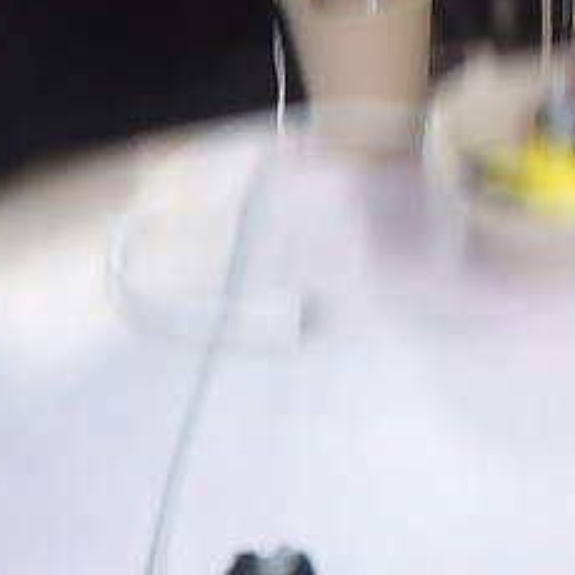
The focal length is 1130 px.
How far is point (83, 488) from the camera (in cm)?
38.6
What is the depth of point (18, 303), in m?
0.47
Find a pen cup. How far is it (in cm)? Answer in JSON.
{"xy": [363, 53], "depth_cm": 50.8}
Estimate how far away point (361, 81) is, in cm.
51.7
